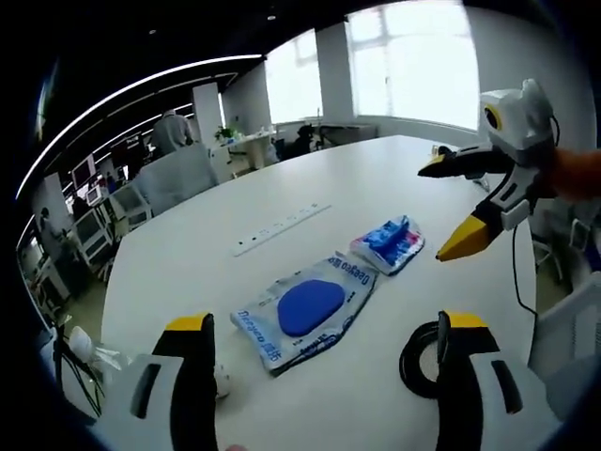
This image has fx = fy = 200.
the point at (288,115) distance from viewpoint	11 feet
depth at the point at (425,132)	6 feet
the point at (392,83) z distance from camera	6 feet
